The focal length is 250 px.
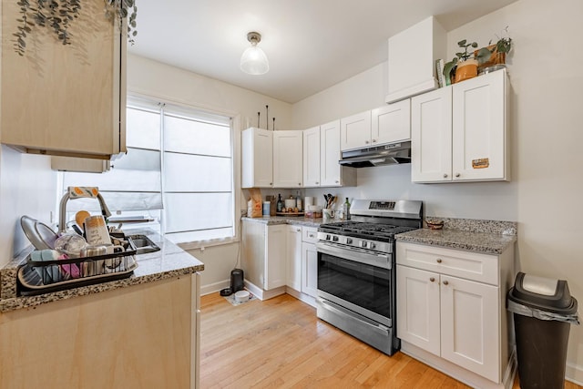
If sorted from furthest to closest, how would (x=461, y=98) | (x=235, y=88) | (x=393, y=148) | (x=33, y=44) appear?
(x=235, y=88), (x=393, y=148), (x=461, y=98), (x=33, y=44)

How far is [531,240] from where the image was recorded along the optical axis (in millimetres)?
1862

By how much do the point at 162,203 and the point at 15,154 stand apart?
1.93 meters

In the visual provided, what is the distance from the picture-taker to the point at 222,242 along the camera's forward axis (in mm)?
3291

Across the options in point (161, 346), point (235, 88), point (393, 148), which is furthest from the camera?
point (235, 88)

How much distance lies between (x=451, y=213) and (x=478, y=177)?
1.65 feet

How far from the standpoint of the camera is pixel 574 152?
1.71m

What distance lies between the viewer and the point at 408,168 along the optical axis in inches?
102

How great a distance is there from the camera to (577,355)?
5.55ft

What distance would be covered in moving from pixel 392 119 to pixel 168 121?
8.23 ft

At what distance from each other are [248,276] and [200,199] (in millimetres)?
1189

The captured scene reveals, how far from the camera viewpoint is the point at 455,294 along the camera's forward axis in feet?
5.50

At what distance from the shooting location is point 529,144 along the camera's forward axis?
1880 millimetres

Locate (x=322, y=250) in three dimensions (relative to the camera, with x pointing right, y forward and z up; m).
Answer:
(0.31, 2.52, -0.57)

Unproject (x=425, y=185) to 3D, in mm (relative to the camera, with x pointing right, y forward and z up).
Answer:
(1325, 2438, 90)

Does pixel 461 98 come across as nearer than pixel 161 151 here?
Yes

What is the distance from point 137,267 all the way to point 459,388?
2125 mm

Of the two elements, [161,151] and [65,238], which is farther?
[161,151]

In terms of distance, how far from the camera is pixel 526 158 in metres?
1.89

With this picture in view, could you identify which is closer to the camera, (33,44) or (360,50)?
(33,44)

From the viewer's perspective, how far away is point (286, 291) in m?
3.19

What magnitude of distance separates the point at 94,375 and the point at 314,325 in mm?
1848

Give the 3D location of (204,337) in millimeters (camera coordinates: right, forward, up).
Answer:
(-780, 2217, -1282)
